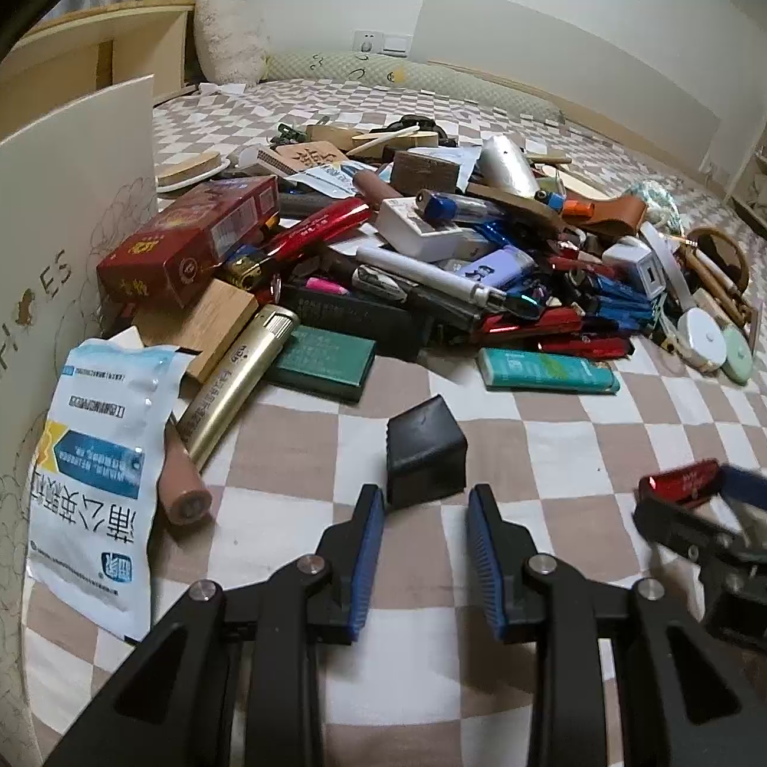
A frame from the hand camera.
What depth does the camera see the black block at? Write numbers in words.
Twelve centimetres

open gripper how much for the black block? Write numbers in words.
Three centimetres

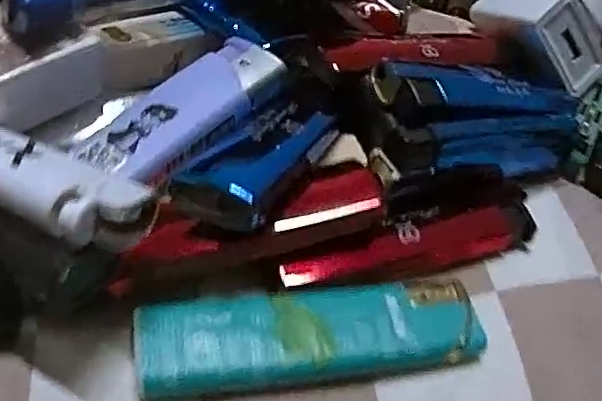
What depth does the camera see the teal lighter at? Write numbers in words.
Eleven centimetres

open gripper how much for the teal lighter? Write numbers in words.
Two centimetres

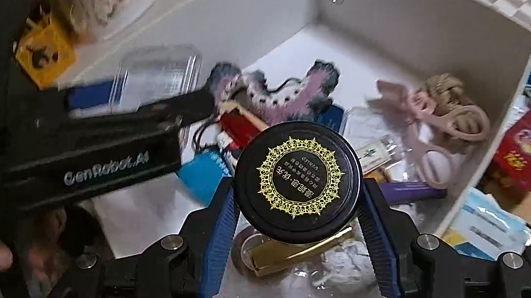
What depth does the camera see the round black tin at? Write numbers in words.
Eleven centimetres

open gripper how much for the round black tin? Write numbers in words.
Five centimetres

